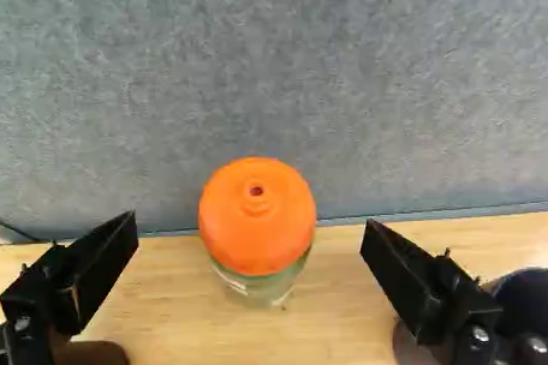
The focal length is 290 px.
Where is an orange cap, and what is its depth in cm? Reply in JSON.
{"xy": [257, 205], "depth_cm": 15.2}
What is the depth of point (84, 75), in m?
0.179
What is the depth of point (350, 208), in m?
0.376
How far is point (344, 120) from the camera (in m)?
0.232
